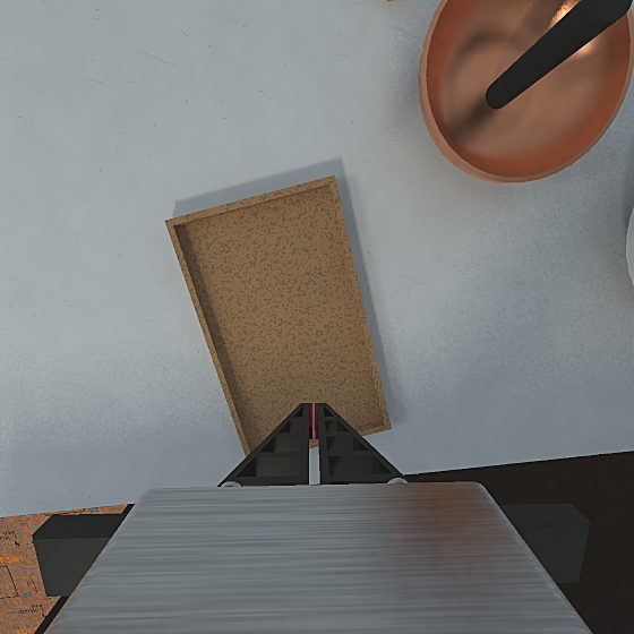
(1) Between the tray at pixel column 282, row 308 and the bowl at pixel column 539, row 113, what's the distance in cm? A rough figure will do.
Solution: 22 cm.
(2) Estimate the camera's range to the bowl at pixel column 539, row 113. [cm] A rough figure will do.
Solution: 20 cm.
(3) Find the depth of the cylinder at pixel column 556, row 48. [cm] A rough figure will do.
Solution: 15 cm.
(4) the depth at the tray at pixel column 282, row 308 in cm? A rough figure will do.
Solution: 23 cm.
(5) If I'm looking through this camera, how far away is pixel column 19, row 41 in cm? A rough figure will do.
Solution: 19 cm.
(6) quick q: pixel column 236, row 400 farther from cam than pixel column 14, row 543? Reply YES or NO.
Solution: NO.
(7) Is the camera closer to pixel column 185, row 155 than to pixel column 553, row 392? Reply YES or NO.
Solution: YES.
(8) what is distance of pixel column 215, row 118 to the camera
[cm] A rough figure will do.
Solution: 21 cm.
